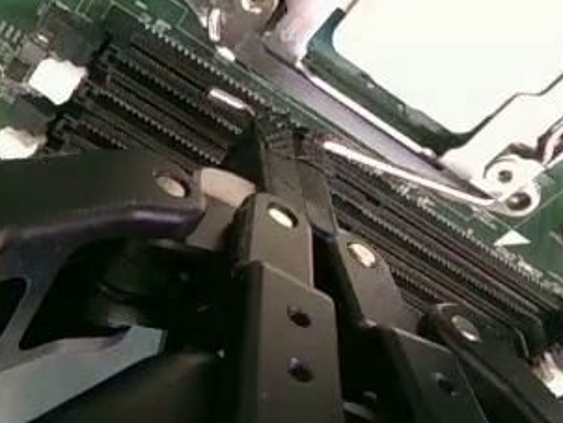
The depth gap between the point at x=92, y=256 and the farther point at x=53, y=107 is 50 millimetres.
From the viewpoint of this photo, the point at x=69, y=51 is 142 millimetres away.
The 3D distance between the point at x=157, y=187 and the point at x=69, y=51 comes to 50 millimetres.
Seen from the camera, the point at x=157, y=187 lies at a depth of 108 millimetres.
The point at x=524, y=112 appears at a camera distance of 160 millimetres.
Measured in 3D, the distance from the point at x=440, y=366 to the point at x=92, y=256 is 50 millimetres.
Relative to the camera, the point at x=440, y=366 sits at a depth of 100 millimetres.
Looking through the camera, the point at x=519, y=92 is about 156 millimetres away.
